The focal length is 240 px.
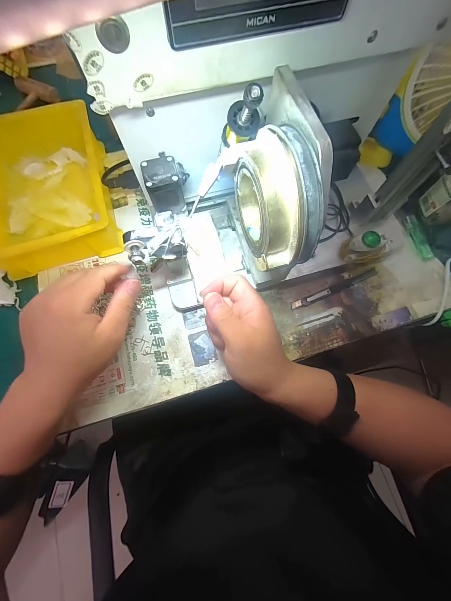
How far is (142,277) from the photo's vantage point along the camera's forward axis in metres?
0.366

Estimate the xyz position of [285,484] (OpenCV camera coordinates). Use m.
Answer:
(0.068, 0.207, 0.276)

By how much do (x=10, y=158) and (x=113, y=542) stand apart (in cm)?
62.5

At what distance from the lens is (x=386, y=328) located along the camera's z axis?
34.3 centimetres

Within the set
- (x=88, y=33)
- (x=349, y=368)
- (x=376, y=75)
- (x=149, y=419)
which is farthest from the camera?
(x=349, y=368)

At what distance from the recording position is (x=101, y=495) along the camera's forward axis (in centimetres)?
40.5

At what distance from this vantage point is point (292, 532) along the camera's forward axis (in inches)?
10.15

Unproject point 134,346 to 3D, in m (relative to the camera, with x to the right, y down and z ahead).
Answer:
(-0.125, 0.064, 0.336)

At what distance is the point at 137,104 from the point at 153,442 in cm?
48.0

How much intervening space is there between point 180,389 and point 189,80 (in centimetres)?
32.3

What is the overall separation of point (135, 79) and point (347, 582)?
48.0 cm

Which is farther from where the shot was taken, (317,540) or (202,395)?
(202,395)

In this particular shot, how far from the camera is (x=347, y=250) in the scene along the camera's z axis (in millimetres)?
345

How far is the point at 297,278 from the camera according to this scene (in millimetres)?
357

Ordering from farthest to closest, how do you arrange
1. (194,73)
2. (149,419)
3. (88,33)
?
1. (149,419)
2. (194,73)
3. (88,33)

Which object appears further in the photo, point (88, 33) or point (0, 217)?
point (0, 217)

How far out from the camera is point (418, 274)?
361mm

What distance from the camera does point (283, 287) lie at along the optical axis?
0.361 meters

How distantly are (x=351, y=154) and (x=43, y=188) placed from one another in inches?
17.39

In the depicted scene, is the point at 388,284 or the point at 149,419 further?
the point at 149,419

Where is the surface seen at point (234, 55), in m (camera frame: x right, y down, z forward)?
(0.007, -0.202, 0.202)

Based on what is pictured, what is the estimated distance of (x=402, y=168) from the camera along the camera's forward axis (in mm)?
290

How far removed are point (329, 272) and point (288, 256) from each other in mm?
174
